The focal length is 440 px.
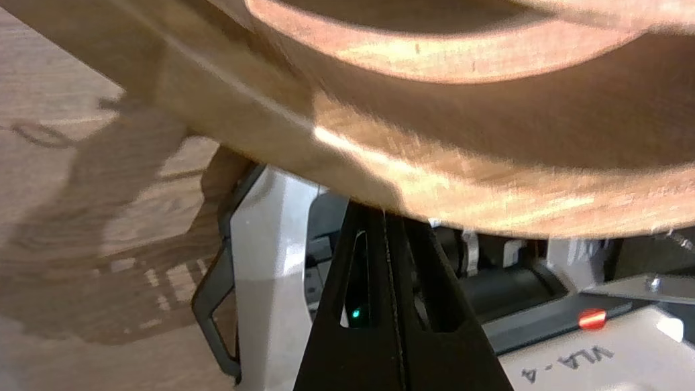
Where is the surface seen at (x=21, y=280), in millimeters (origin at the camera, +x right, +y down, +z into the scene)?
(-543, 141, 716)

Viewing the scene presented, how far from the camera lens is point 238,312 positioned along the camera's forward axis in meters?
0.542

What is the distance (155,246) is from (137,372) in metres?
0.298

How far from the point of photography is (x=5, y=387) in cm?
77.3

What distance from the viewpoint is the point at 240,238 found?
0.493m

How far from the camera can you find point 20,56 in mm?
586

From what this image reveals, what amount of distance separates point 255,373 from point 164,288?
302 millimetres

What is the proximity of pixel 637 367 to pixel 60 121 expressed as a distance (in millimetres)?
731

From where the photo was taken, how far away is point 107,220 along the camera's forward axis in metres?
0.708

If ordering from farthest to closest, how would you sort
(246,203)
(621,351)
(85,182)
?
(85,182) > (246,203) > (621,351)

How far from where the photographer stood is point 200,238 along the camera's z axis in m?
0.762

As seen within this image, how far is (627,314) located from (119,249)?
28.51 inches

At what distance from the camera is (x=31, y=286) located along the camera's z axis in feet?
2.377

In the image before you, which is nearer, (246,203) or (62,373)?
(246,203)

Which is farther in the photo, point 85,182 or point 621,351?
point 85,182

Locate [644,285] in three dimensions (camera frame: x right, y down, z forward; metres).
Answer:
(0.239, 0.072, 0.346)

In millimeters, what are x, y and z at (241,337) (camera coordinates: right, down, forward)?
(-138, 184, 561)

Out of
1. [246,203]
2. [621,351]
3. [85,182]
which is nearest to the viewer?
[621,351]

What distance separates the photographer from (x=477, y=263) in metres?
0.628

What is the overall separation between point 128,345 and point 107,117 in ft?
1.454

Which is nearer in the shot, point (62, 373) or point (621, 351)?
point (621, 351)

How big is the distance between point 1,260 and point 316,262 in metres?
0.538

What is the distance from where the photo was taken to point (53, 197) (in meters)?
0.672
